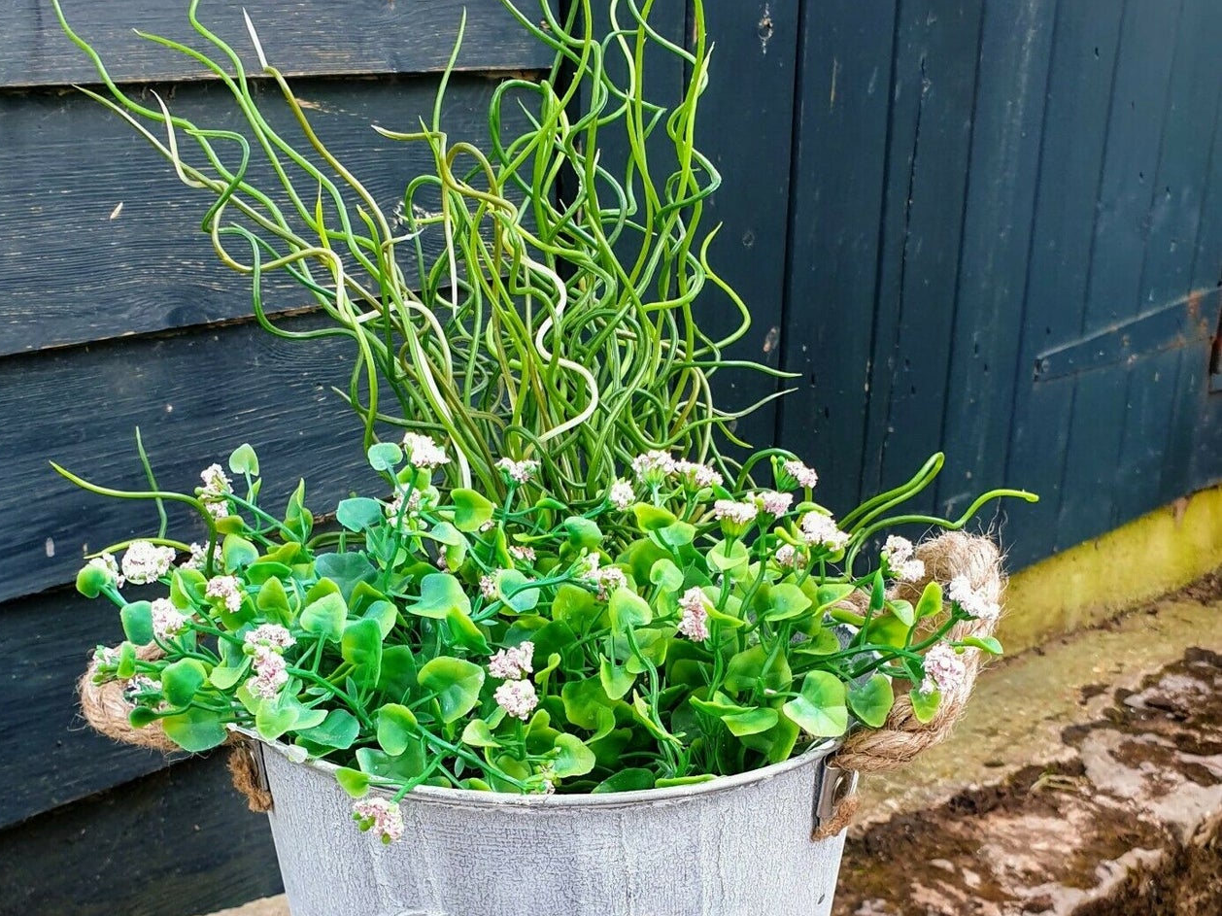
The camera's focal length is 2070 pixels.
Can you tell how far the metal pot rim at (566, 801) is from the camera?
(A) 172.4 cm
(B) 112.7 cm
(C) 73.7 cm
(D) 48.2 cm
C
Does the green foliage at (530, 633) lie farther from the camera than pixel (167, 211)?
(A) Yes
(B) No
B
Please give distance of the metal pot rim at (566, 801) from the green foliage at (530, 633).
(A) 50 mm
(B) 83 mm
B
